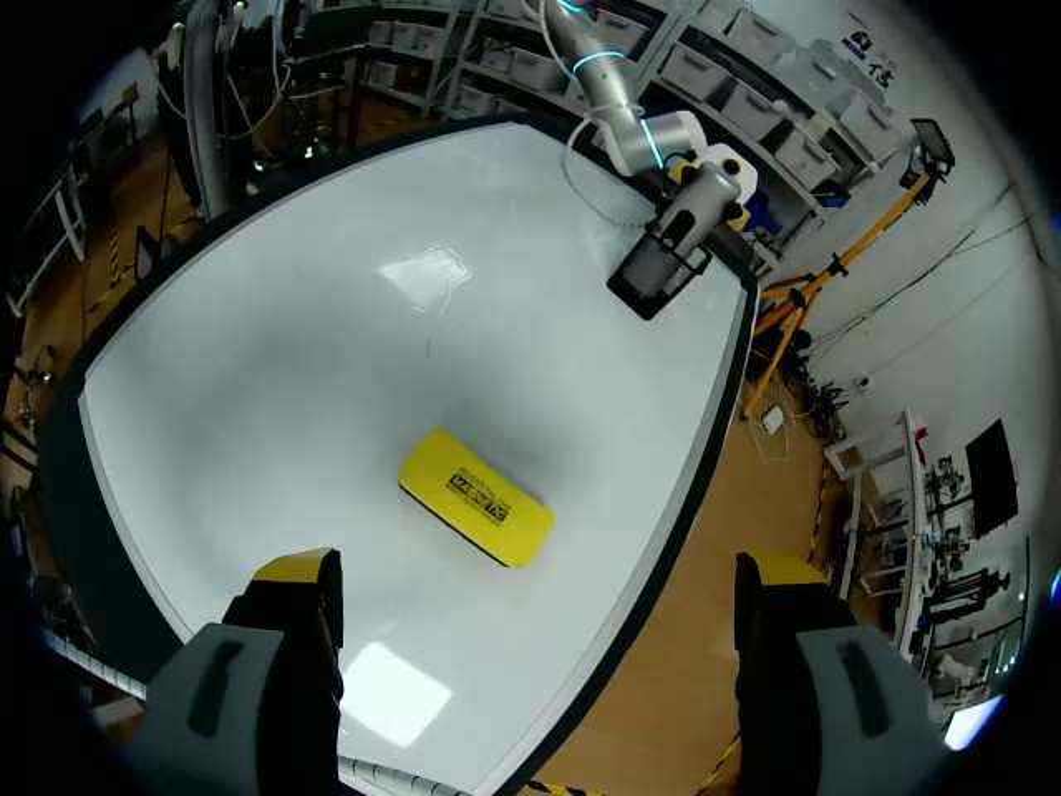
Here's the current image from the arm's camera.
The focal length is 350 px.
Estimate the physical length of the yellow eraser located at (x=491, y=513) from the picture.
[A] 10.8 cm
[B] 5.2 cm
[A] 10.8 cm
